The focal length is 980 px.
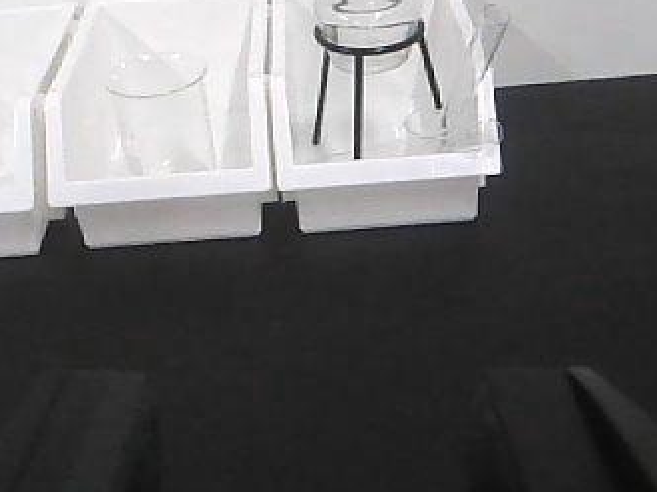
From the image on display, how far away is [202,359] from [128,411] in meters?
0.505

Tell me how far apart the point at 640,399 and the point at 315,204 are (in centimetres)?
25.1

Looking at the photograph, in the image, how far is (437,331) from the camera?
0.615 m

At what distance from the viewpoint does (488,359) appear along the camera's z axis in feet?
1.937

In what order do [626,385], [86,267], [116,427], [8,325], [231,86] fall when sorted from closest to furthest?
[116,427]
[626,385]
[8,325]
[86,267]
[231,86]

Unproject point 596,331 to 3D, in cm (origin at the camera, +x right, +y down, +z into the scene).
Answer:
(16.3, 5.2, 60.7)

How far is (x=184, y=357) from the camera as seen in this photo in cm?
61.0

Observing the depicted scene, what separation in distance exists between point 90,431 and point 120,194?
56.9cm

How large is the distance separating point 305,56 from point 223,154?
0.339ft

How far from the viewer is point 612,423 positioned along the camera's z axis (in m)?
0.103

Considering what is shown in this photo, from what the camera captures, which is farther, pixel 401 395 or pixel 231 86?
pixel 231 86

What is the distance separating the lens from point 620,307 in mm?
623

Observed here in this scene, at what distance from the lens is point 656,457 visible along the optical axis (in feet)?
0.315

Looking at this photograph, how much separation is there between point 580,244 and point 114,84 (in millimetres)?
350

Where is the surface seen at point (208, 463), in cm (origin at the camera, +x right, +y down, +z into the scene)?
(-6.5, 11.7, 54.0)

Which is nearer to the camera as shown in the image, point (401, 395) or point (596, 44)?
point (401, 395)

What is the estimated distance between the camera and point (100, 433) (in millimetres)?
103

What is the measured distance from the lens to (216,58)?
83.0 centimetres

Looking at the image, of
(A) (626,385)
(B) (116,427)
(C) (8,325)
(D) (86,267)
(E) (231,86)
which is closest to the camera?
(B) (116,427)

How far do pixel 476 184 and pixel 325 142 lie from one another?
0.114 meters

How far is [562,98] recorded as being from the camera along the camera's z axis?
85.1 centimetres

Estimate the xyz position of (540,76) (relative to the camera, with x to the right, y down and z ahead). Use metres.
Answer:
(0.190, -0.152, 0.877)
